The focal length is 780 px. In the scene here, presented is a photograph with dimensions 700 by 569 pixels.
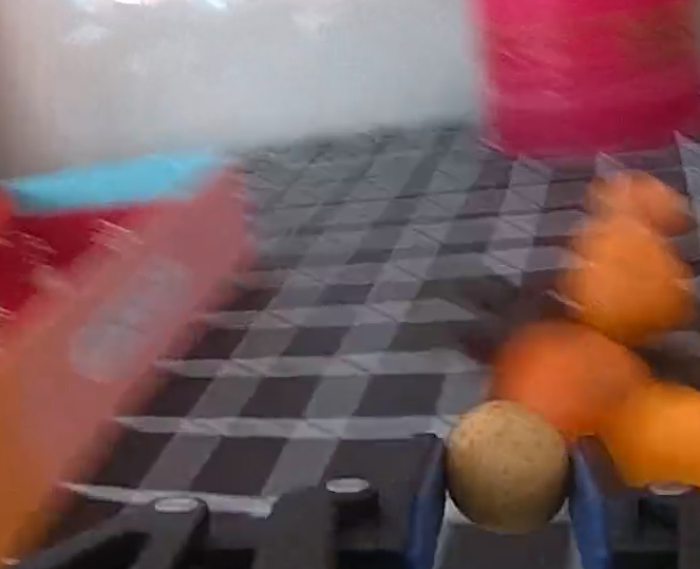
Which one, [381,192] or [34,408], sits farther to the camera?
[381,192]

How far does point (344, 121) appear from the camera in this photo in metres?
0.624

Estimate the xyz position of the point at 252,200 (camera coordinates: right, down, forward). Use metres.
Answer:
(-0.063, -0.054, 0.505)

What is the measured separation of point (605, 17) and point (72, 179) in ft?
1.021

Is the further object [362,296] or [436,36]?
[436,36]

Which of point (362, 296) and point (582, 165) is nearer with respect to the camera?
point (362, 296)

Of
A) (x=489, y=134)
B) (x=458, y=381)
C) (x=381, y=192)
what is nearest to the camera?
(x=458, y=381)

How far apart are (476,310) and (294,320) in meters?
0.097

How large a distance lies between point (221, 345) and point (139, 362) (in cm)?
4.0

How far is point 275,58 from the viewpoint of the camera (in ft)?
2.036

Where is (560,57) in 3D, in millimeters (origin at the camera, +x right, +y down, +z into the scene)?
(115, -127, 415)

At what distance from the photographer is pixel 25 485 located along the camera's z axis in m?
0.235

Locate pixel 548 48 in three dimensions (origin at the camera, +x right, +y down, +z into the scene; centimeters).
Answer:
(10.8, -13.3, 41.7)

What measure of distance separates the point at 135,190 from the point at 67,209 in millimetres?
54

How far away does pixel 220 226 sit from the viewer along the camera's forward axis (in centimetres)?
36.8

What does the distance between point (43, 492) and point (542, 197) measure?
0.277 m

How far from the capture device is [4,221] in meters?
0.437

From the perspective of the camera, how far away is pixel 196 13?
0.624 meters

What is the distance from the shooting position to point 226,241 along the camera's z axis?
37.2cm

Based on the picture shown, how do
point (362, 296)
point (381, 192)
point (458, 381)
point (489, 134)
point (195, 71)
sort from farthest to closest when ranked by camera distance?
1. point (195, 71)
2. point (489, 134)
3. point (381, 192)
4. point (362, 296)
5. point (458, 381)

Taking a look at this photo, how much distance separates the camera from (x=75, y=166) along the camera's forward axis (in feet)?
2.390

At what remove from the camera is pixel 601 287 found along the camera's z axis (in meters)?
0.240

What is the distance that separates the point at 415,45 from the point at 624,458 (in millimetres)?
463
